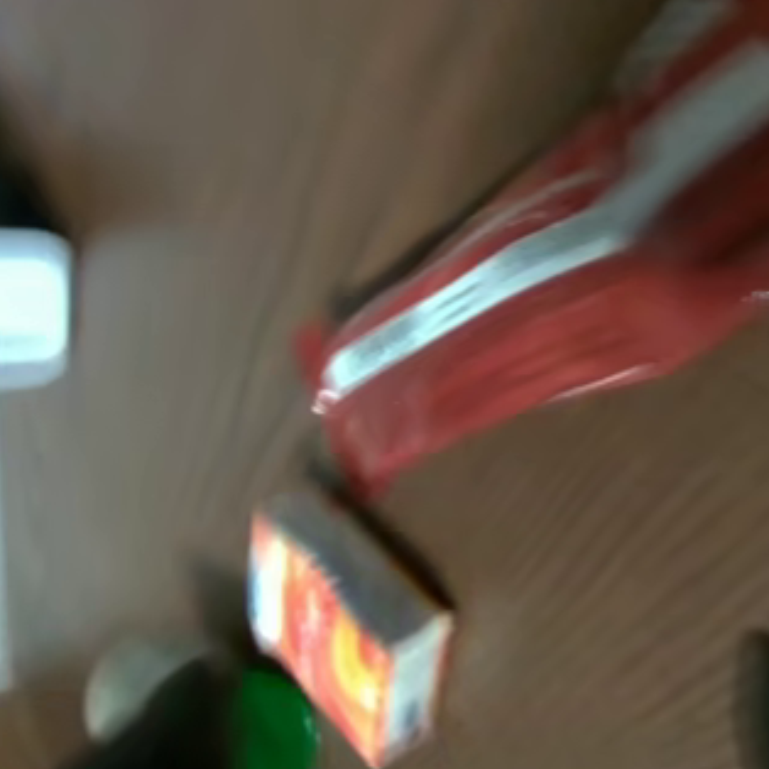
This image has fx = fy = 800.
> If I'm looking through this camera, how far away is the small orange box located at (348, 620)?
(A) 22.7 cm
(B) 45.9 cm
A
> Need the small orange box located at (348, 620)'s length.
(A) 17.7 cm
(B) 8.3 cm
B
